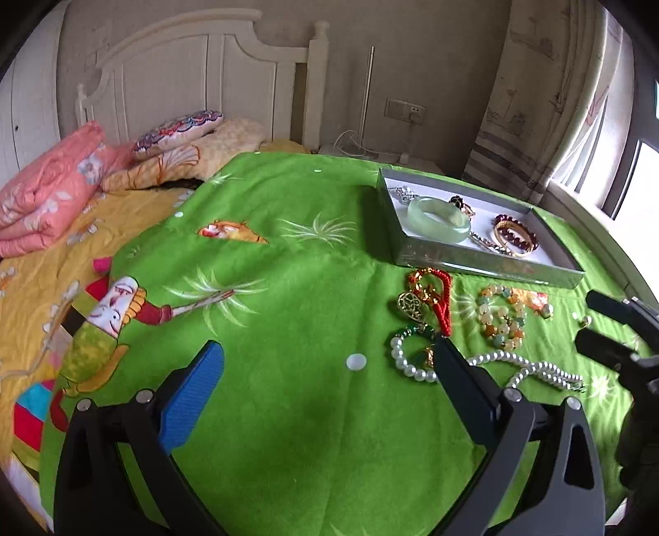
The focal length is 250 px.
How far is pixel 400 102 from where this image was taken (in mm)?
860

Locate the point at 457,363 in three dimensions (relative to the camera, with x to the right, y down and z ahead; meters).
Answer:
(0.050, 0.035, 0.084)

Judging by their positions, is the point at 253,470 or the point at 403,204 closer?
the point at 253,470

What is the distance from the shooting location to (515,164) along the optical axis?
644 mm

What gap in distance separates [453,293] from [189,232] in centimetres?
25.2

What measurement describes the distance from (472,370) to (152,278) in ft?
0.724

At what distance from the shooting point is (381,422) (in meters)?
0.121

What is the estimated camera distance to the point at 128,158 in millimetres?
686

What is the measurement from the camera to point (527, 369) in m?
0.140

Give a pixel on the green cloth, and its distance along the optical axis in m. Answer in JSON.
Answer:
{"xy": [288, 256], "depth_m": 0.212}

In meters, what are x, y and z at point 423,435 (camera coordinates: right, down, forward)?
(0.054, 0.093, 0.115)

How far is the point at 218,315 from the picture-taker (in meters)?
0.159

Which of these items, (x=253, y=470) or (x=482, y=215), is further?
(x=482, y=215)

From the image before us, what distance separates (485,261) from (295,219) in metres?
0.194

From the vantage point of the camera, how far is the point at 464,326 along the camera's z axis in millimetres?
174

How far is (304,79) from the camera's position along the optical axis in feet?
2.610

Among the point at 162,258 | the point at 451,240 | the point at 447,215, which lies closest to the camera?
the point at 162,258

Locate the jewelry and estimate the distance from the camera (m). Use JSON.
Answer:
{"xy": [416, 330], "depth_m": 0.166}

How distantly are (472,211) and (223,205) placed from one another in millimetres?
305

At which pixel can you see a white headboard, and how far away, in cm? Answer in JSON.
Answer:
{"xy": [205, 69], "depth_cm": 73.4}

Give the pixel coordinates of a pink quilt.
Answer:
[49,185]
